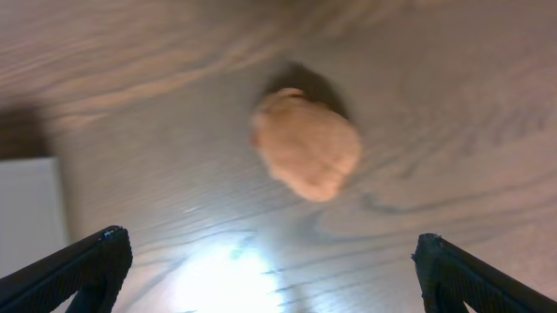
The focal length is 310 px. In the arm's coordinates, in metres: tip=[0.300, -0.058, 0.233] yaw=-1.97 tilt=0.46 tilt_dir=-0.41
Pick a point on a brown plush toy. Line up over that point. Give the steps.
Brown plush toy: pixel (305, 139)
Going straight down, the gripper lands at: (270, 181)
Error right in the image: about 0.030 m
Error up in the image: about 0.044 m
Image right, in the arm's axes = (cos(yaw), sin(yaw)) = (cos(-1.97), sin(-1.97)) = (-0.389, -0.921)
Image up, in the arm's axes = (-sin(yaw), cos(yaw)) = (0.921, -0.389)
Move = error right * image right + error up * image up = 0.030 * (-0.389, -0.921) + 0.044 * (0.921, -0.389) = (0.029, -0.045) m
Target = tip + move = (0.300, -0.058) + (0.029, -0.045) = (0.329, -0.103) m
Length of the move = sqrt(0.029^2 + (-0.045)^2) = 0.054 m
Lined up to begin with (within 0.02 m)? 0.054 >= 0.02, so no
